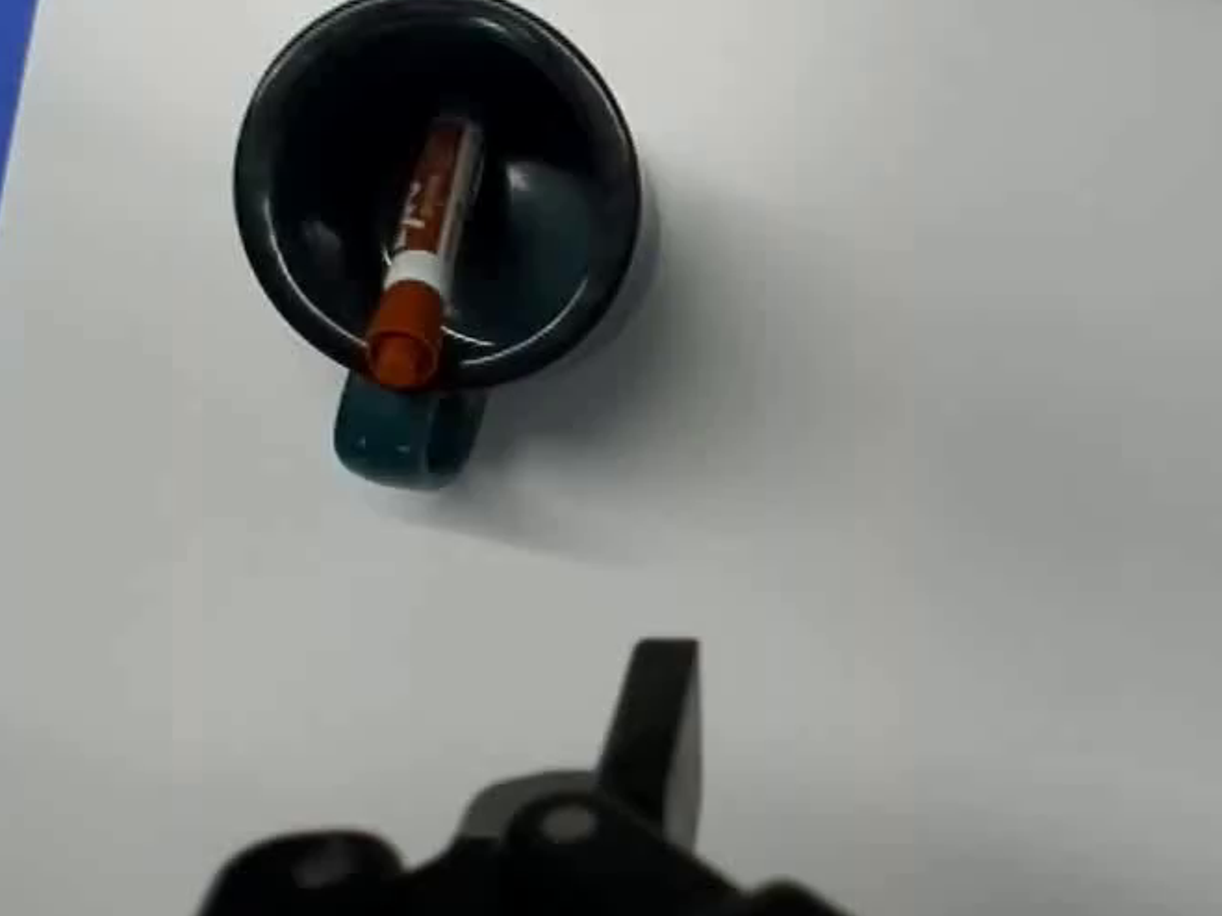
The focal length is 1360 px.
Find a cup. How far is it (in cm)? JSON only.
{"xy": [420, 52], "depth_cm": 36.6}
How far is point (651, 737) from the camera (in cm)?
13.2
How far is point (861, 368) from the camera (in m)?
0.445
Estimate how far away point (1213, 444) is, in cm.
44.9
